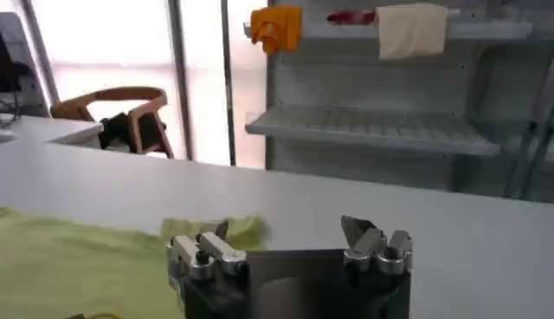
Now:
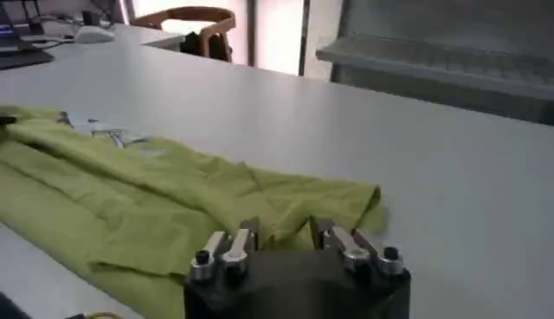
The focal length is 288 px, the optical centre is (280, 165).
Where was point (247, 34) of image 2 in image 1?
[180, 108]
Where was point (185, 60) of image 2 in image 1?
[97, 156]
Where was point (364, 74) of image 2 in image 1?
[297, 139]
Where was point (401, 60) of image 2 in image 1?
[325, 127]
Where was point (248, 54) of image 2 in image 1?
[184, 127]
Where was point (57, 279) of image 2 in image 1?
out of view
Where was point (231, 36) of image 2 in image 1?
[165, 112]
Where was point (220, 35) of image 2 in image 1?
[151, 114]
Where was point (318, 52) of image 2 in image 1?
[247, 126]
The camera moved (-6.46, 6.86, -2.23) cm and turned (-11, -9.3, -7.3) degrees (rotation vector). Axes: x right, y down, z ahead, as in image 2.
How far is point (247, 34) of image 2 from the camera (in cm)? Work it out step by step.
Same point in image 1: (180, 108)
Lens distortion: small
With the camera's turn undone = (180, 108) rotated by (11, 9.3, 7.3) degrees = (237, 41)
Disparity in x = 237 − 247 = -10 px
Pixels from centre = 237 − 280 = -43 px
Depth = (focal length × move right − pixels from centre × move ahead) / disparity = (288 × (-6.46) − (-43) × (-2.23)) / (-10) = (-1860.48 − 95.89) / (-10) = -1956.37 / (-10) = 195.6 cm
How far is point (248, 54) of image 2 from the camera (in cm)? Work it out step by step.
Same point in image 1: (184, 127)
Lens distortion: small
With the camera's turn undone = (184, 127) rotated by (11, 9.3, 7.3) degrees = (240, 62)
Disparity in x = 240 − 248 = -8 px, too small to triangulate
Depth ≈ 198.9 cm
